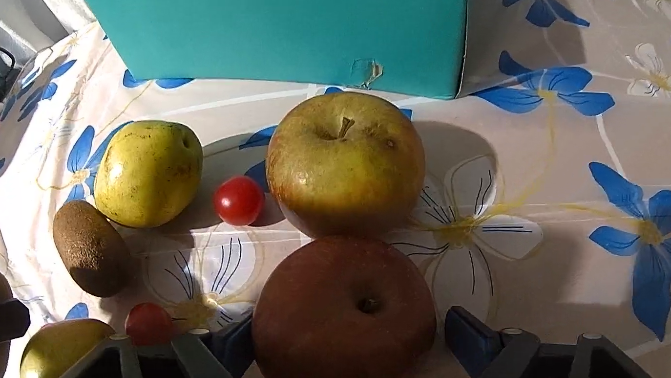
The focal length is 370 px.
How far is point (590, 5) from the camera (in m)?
0.271
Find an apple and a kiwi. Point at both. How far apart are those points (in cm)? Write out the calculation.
Apple: pixel (345, 158), depth ≈ 13.6 cm
Kiwi: pixel (95, 255), depth ≈ 15.2 cm
Difference in the image plane ≈ 13.5 cm
Depth difference = 15.2 - 13.6 = 1.6 cm
Total distance = √(difference in the image plane² + depth difference²) = √(13.5² + 1.6²) = 13.6 cm
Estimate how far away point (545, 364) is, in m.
0.080
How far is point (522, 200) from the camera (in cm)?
18.3
